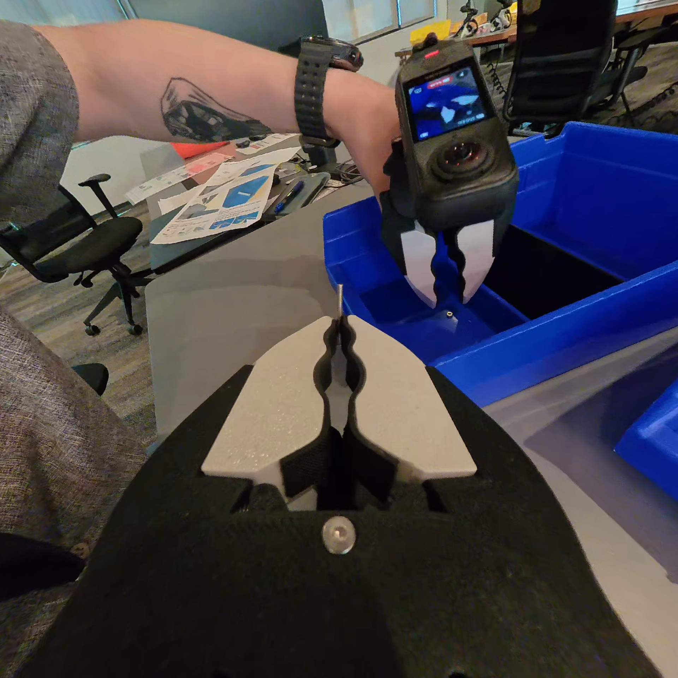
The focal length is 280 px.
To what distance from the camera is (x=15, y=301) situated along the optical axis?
259.2cm

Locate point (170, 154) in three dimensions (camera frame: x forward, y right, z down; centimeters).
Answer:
(176.4, -104.6, -114.4)

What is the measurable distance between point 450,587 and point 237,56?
34.7 centimetres

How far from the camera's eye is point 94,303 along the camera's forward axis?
2.188m

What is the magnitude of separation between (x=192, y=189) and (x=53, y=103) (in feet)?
3.018

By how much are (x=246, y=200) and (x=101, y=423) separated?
1.891 feet

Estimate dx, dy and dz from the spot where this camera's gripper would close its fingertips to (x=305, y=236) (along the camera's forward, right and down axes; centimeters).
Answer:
(34.6, -5.8, -16.9)

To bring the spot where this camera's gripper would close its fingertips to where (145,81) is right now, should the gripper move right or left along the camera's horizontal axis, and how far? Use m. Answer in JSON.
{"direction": "left", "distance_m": 0.166}

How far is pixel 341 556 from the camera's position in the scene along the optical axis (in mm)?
47

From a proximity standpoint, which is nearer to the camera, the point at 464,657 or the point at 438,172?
the point at 464,657

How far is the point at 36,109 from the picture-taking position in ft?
0.735

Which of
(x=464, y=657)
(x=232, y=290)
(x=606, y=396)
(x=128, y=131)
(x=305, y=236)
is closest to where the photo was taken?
(x=464, y=657)

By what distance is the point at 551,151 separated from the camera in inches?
12.02

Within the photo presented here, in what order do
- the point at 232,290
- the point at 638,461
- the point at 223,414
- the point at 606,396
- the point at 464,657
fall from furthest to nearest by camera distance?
the point at 232,290, the point at 606,396, the point at 638,461, the point at 223,414, the point at 464,657

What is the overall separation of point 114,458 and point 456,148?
328 millimetres

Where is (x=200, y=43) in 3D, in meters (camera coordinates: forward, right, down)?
(0.235, -0.114, -0.244)

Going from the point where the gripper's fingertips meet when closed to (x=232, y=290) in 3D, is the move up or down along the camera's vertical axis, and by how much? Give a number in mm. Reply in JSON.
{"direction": "up", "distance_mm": 66}

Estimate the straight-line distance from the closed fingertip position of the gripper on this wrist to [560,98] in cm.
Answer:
218.7

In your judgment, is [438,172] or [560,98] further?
[560,98]

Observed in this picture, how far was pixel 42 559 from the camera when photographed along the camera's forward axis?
0.166 m

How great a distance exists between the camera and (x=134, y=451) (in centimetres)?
26.9

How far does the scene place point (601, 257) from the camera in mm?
296

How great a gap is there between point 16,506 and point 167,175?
5.087 feet

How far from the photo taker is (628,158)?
0.846 ft

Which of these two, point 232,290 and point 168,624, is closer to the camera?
point 168,624

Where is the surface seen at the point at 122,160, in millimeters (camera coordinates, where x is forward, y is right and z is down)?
(3673, -2793, -2309)

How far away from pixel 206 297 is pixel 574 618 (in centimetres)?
46.8
